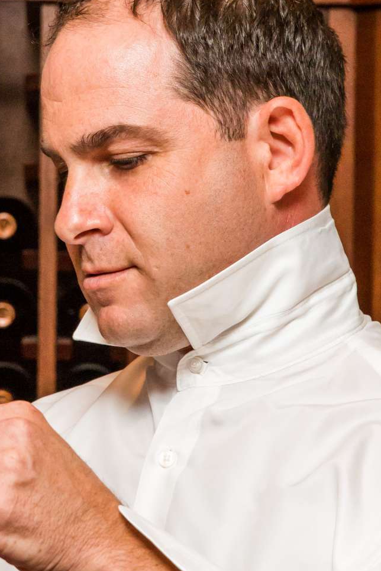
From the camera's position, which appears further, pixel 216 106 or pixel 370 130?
pixel 370 130

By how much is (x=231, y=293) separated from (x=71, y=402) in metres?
0.36

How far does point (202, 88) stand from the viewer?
1317mm

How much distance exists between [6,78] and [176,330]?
147cm

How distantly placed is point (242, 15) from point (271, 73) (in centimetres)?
6

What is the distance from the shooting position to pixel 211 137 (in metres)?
1.32

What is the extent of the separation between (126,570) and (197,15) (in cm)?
54

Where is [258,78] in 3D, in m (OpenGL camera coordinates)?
(0.07, 0.20, -1.35)

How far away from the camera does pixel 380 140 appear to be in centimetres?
255

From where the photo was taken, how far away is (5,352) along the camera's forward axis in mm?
2581

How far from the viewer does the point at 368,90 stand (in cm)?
258

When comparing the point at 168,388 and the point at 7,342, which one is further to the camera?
the point at 7,342

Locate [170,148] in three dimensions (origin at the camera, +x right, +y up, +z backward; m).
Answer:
(-0.02, 0.13, -1.31)

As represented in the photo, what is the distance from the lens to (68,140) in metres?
1.32

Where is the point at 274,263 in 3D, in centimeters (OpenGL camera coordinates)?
(8, 2, -133)

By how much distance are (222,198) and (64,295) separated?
1.35m

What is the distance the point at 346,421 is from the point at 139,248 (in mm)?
248

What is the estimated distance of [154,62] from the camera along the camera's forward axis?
1311 millimetres

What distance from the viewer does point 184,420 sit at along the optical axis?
1.39 meters

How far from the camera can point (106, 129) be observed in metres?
1.30
